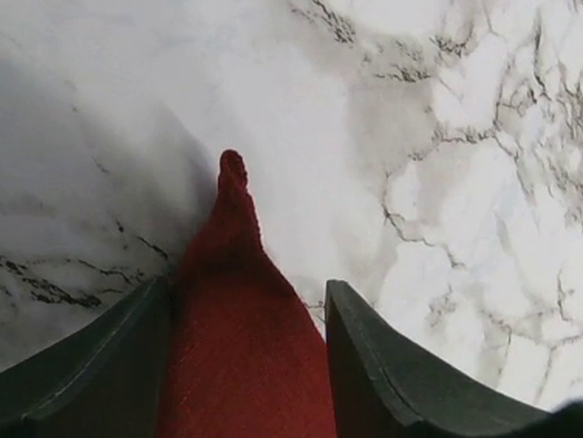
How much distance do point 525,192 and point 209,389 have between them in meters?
0.155

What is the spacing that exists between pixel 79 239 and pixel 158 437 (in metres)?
0.058

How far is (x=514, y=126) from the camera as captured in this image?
23.4cm

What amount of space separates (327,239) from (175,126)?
62 millimetres

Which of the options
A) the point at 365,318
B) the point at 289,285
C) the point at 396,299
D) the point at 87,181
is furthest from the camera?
the point at 396,299

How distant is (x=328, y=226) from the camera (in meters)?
0.186

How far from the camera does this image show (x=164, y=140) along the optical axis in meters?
0.147

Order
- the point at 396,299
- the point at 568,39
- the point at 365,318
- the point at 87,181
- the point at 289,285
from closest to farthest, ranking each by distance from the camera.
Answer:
1. the point at 365,318
2. the point at 87,181
3. the point at 289,285
4. the point at 396,299
5. the point at 568,39

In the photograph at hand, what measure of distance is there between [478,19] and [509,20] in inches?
0.69

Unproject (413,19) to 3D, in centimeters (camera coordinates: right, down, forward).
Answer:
(3.8, -6.2, 19.0)

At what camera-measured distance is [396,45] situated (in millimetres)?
187

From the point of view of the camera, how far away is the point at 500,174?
23.5 cm

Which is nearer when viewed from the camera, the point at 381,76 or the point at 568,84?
the point at 381,76

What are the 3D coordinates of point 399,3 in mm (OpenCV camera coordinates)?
(33, -65, 185)

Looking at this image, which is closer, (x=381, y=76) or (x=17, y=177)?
(x=17, y=177)

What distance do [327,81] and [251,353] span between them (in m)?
0.079

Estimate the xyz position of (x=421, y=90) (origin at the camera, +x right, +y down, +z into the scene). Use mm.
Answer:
(42, -42, 198)

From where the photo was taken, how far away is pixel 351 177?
18.7 centimetres

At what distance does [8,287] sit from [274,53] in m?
0.088

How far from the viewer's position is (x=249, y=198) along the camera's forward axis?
153 mm

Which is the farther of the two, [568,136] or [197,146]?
[568,136]

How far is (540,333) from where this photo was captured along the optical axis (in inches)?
11.02

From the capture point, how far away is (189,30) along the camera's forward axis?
14.5 centimetres
